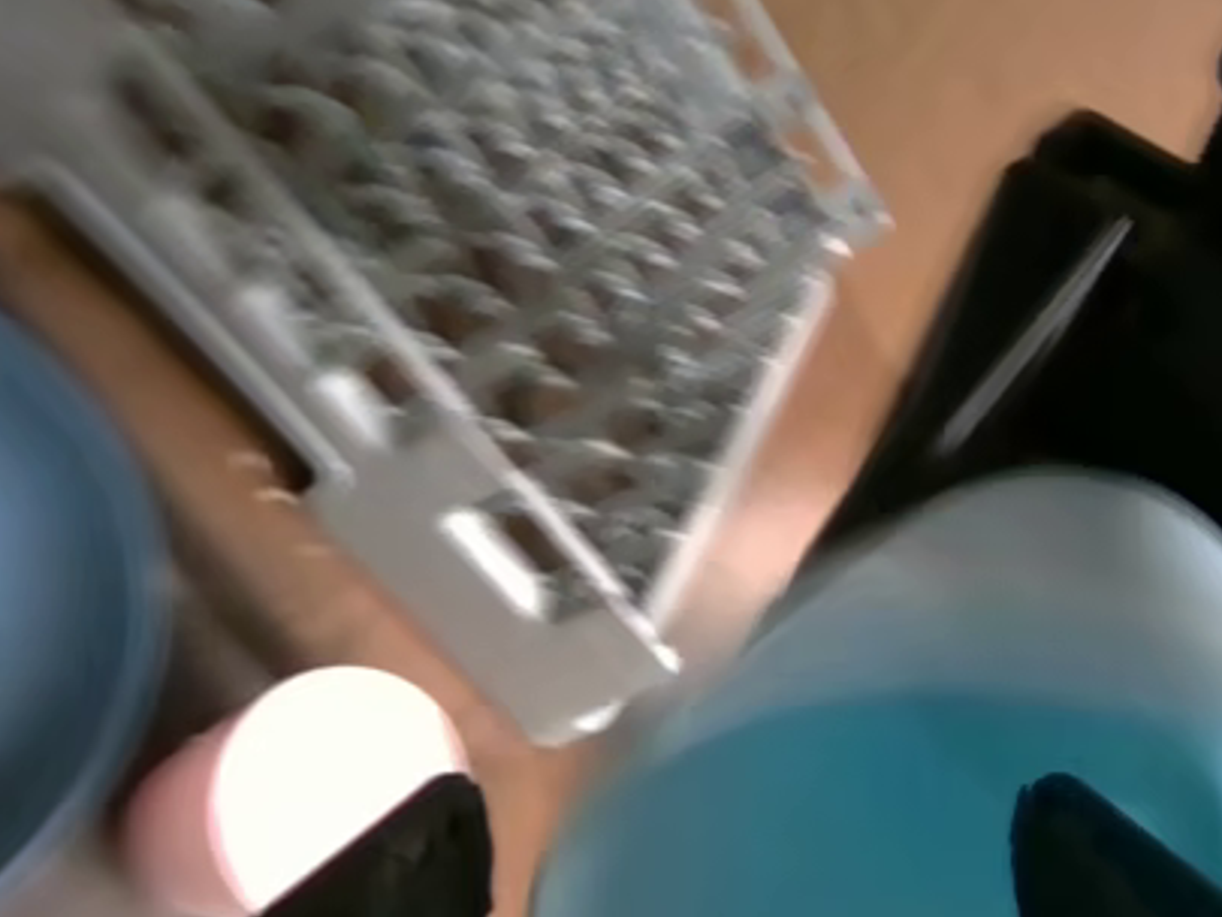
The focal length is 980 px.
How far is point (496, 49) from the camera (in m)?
0.58
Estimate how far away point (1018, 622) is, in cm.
10.1
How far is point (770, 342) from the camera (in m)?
0.66
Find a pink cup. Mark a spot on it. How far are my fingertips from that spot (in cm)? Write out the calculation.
Where the fingertips would meet: at (749, 824), depth ≈ 9.5 cm
Pink cup: at (300, 773), depth ≈ 28.0 cm
Ahead = object depth - fingertip depth = 28.0 - 9.5 = 18.5 cm
Right of the fingertips ≈ -13.1 cm
Down from the fingertips ≈ 5.1 cm
Distance = √(ahead² + right² + down²) = √(18.5² + (-13.1)² + 5.1²) = 23.2 cm
